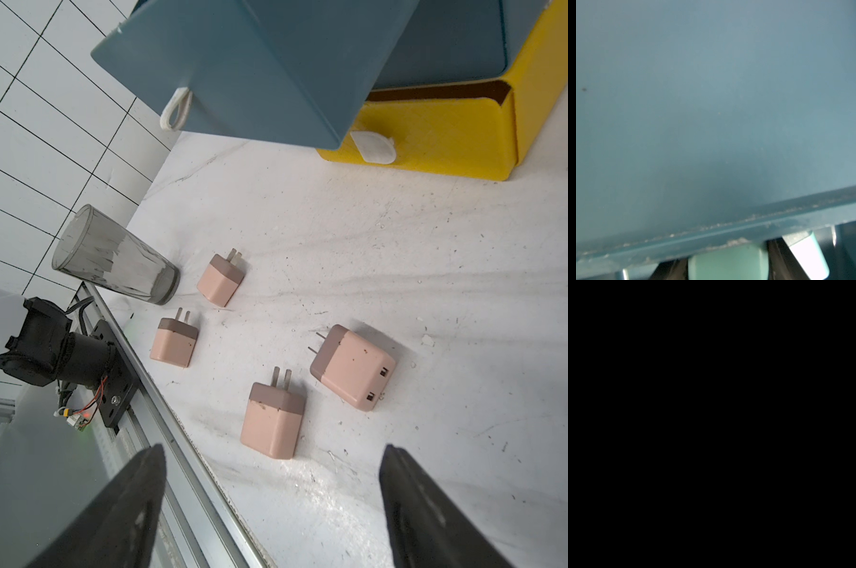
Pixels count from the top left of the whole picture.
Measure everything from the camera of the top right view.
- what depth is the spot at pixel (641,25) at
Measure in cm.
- 6.8 cm
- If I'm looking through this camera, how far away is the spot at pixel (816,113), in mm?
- 65 mm
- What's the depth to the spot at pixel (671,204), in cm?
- 6.4 cm
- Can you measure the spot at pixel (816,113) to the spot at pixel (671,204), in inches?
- 2.7 in
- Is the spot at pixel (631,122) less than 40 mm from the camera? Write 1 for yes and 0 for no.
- 0
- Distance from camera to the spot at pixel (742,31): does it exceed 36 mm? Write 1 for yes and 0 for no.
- 1
